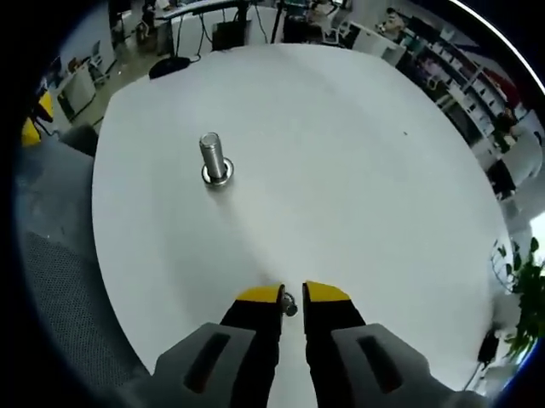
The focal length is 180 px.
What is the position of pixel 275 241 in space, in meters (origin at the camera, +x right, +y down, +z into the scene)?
(-0.011, 0.038, 0.179)

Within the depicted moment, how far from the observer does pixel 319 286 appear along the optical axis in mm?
99

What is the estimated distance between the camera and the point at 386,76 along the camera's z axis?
0.474 meters

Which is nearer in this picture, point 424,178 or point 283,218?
point 283,218

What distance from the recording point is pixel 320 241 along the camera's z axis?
0.187 m

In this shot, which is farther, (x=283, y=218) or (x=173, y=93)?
(x=173, y=93)

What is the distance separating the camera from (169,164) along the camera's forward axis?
0.623ft

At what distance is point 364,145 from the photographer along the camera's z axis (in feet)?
0.856

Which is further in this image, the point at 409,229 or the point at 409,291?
the point at 409,229

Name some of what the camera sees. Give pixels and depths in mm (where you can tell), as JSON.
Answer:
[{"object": "washer", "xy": [289, 303]}, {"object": "stud", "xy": [213, 160], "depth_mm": 152}, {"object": "table", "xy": [358, 153], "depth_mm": 250}]

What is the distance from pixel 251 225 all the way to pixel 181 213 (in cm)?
7.8

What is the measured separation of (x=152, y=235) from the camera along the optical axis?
0.506 feet

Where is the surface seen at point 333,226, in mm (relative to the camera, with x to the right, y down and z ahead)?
(53, 25, 196)

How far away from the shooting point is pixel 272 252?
174 mm

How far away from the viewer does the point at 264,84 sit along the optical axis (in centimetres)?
28.5

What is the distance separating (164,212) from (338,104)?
336 millimetres

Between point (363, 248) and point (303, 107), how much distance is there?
0.236m

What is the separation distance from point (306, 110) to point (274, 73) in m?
0.143
